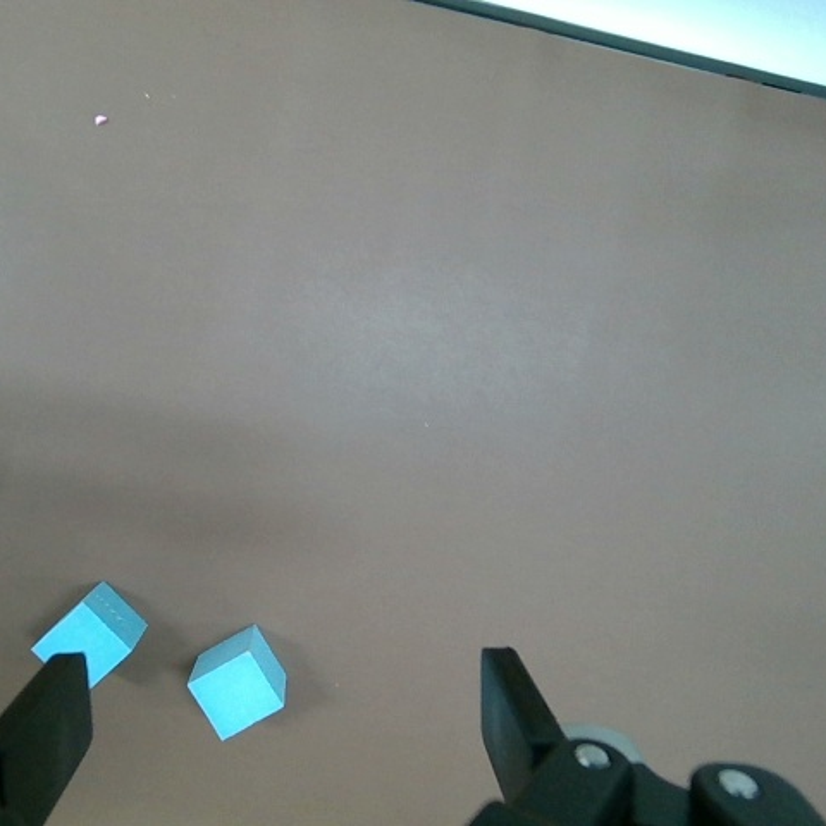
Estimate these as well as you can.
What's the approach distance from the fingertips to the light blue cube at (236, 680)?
Roughly 375 millimetres ahead of the tips.
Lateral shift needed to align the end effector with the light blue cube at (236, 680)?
It's 65 millimetres left.
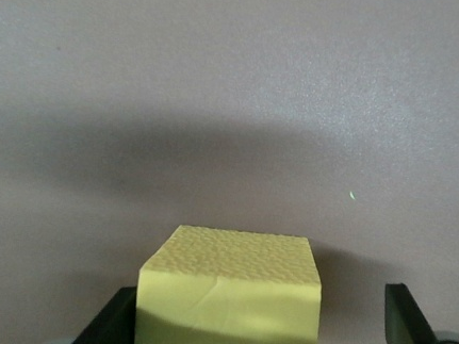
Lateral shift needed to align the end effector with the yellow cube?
It's 9 millimetres left.
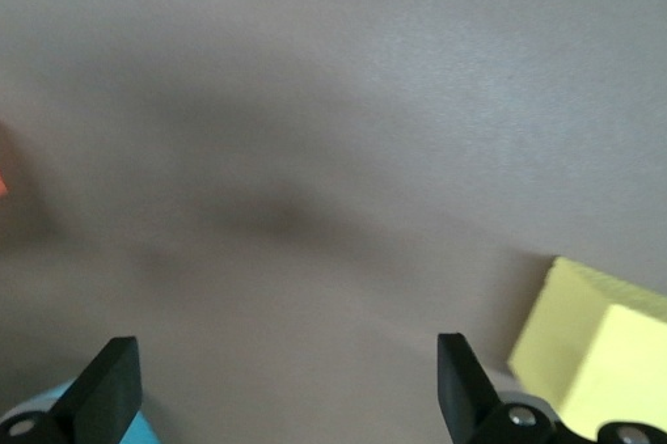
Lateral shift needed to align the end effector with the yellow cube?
It's 129 millimetres right.
